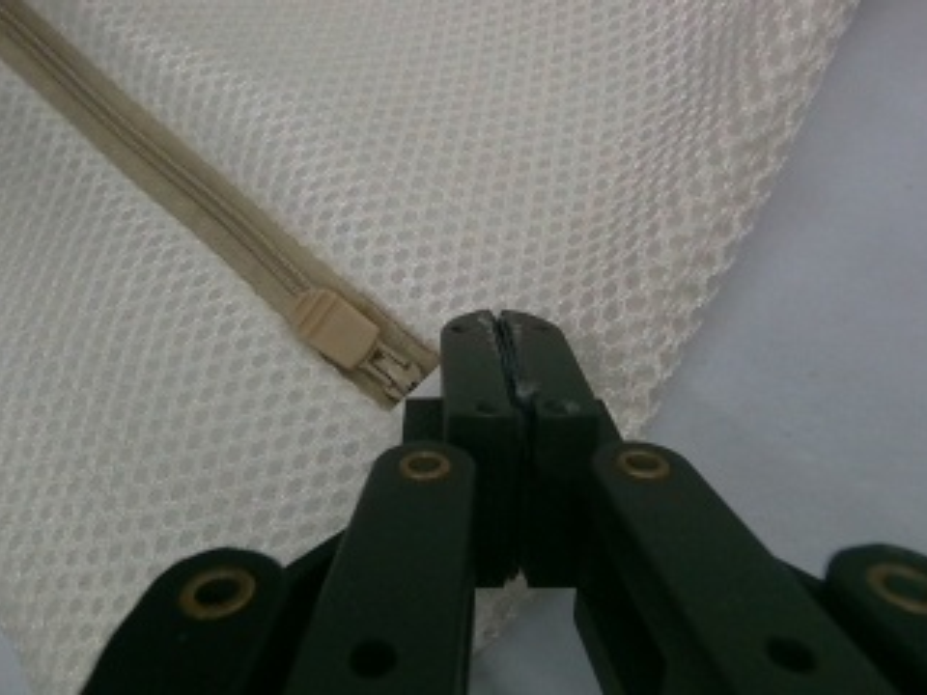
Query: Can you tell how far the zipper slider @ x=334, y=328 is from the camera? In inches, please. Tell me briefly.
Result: From the viewpoint of this photo, the zipper slider @ x=334, y=328 is 3.9 inches away.
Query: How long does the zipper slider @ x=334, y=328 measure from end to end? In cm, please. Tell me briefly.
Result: The true length of the zipper slider @ x=334, y=328, not its pixel size, is 2.3 centimetres.
